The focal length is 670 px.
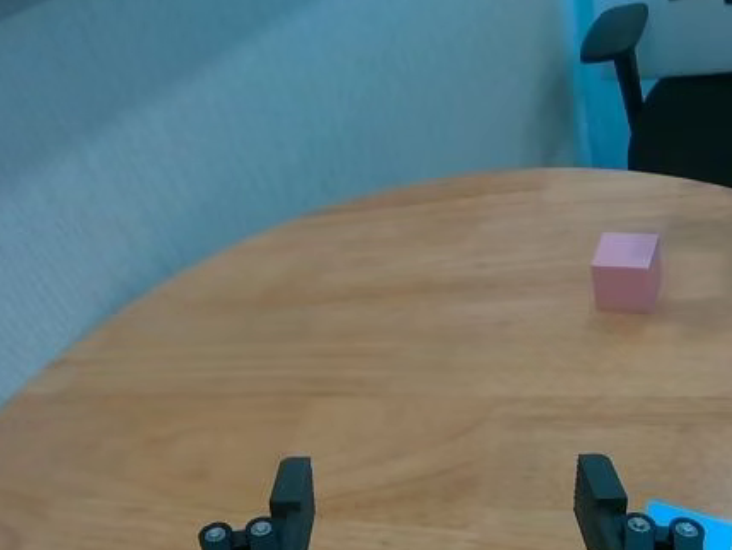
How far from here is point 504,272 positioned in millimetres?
415

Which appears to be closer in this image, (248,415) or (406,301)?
(248,415)

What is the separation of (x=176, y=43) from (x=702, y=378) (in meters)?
0.47

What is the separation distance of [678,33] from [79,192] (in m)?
1.12

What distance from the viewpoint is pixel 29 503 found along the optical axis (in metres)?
0.38

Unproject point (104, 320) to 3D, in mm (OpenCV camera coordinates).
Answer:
(-204, 36, 534)

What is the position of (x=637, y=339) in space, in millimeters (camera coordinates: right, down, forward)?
(140, 33, 336)

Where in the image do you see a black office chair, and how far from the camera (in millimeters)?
[666,101], 1208 millimeters

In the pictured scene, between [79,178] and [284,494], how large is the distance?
41.7 centimetres

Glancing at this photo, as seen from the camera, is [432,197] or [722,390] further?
[432,197]

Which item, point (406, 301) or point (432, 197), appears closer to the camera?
point (406, 301)

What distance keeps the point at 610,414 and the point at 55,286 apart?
1.301 feet

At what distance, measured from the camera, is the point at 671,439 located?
283 mm

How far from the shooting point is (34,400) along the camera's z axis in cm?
46.7

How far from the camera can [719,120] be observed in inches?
43.59

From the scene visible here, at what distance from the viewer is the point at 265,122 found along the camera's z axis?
0.65 metres

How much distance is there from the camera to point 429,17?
85.3cm

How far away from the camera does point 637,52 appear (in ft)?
4.13
